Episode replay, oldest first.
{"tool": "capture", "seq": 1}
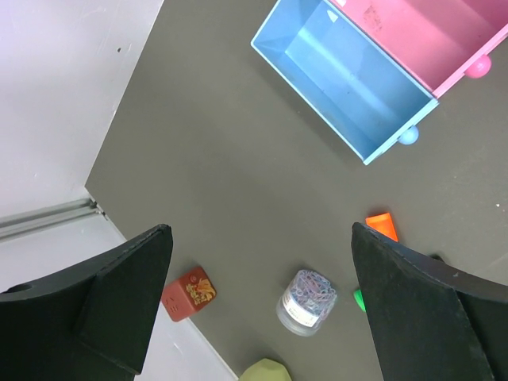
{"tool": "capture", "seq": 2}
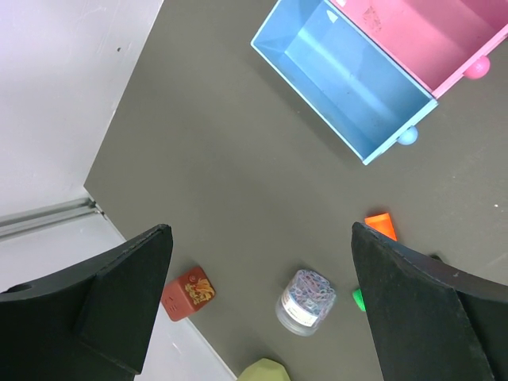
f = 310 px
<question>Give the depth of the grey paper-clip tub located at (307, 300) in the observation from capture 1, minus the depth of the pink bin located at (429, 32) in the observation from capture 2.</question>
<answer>6.8 cm.</answer>
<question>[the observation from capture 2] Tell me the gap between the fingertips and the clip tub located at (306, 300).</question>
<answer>24.6 cm.</answer>
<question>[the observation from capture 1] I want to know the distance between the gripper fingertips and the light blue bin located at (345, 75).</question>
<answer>25.5 cm.</answer>
